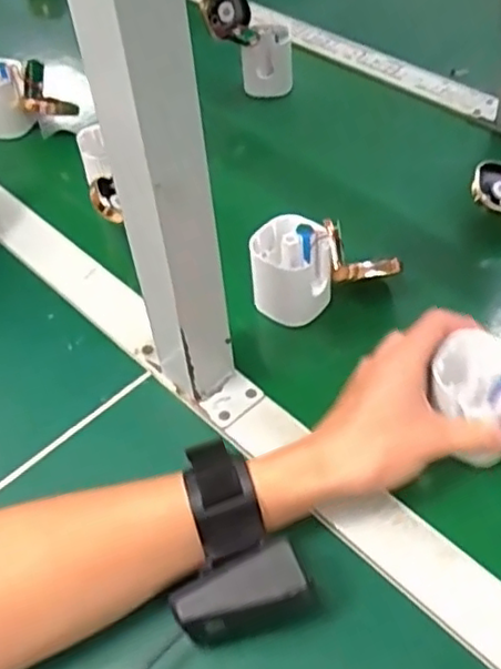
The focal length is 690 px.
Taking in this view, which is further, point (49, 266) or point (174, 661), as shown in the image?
point (49, 266)

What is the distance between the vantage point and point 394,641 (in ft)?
1.248

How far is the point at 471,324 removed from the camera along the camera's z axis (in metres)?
0.441

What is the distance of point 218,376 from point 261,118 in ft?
1.312

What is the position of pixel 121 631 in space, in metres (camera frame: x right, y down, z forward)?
(-0.069, 0.159, 0.394)

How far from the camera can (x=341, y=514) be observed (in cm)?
41.7

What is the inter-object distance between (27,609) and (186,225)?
20.8 centimetres

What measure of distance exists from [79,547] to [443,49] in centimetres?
104.4

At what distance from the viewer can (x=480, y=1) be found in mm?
1051

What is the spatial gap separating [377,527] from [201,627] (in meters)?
0.115

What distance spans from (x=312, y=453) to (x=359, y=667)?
0.112 meters

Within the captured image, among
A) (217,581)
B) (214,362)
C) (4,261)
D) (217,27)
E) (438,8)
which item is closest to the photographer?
(217,581)

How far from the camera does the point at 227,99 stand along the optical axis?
0.790 m

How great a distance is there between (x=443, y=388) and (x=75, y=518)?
222mm

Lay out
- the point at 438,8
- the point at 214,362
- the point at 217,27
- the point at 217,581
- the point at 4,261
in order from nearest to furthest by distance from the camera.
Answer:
the point at 217,581 < the point at 214,362 < the point at 4,261 < the point at 217,27 < the point at 438,8

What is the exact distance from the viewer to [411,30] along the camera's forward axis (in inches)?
44.11

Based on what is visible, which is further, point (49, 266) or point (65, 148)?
point (65, 148)

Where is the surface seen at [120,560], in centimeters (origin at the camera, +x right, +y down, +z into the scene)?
(-6.6, 11.4, 37.0)

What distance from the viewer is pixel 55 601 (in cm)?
36.4

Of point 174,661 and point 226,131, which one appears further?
point 226,131

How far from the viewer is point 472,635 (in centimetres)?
37.9

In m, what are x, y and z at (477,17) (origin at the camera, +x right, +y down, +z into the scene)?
(0.369, -0.516, 1.073)

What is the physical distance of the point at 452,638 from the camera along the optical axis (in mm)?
377
